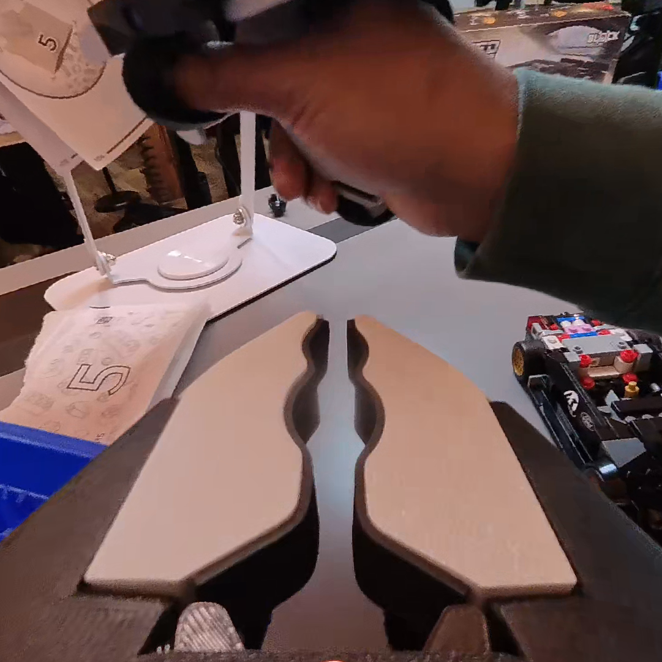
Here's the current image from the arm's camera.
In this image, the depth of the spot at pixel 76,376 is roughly thirty-three centimetres.
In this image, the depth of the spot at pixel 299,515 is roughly seven centimetres.
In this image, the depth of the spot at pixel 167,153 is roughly two hundred fifty-eight centimetres.
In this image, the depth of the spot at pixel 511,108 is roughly fifteen centimetres.
